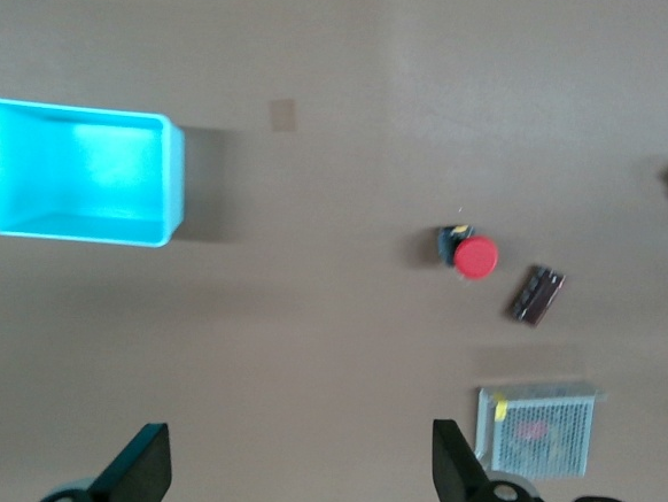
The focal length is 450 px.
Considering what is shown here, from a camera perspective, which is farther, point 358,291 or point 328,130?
point 358,291

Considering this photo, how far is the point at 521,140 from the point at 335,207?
197mm

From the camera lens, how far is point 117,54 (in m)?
0.405

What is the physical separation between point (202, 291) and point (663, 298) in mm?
505

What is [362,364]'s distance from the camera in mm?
486

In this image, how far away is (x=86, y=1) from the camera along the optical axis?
0.394 m

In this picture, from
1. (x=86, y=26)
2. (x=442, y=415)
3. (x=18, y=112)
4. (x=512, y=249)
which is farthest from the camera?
(x=442, y=415)

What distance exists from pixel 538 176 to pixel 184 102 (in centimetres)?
35.6

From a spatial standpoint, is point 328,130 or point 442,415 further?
point 442,415

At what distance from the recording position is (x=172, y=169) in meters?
0.384

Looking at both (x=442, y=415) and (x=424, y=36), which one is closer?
(x=424, y=36)

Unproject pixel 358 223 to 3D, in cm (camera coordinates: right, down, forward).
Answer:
(2.5, -2.8, 45.3)

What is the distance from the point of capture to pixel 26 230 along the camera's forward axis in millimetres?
372

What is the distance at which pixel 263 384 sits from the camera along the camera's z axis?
48.3 cm

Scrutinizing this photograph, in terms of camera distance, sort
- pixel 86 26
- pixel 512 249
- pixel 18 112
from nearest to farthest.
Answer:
pixel 18 112
pixel 86 26
pixel 512 249

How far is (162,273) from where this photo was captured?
45.0cm

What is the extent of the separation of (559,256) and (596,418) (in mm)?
211

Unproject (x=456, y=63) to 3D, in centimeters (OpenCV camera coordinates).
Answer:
(11.6, -17.7, 42.5)

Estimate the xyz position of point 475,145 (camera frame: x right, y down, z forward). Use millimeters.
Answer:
(140, -104, 443)

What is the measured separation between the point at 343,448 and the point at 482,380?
17.7 centimetres

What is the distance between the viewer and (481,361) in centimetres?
49.4

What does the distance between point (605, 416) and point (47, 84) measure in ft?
2.265

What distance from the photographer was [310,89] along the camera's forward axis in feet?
1.384
